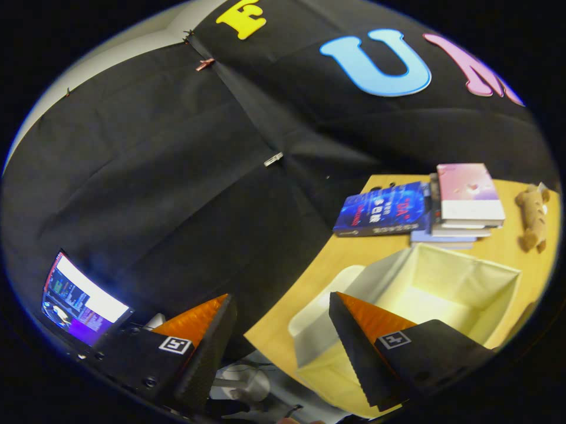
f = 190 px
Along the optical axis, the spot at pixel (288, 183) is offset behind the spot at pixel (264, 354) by 61.0 centimeters.
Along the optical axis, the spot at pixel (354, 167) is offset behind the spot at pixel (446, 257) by 61.4 centimeters.
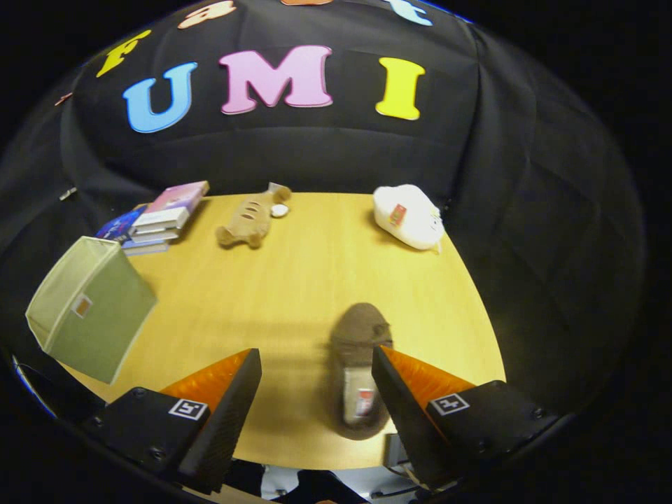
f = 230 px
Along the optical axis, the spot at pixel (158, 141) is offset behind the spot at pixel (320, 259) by 8.0 centimeters.
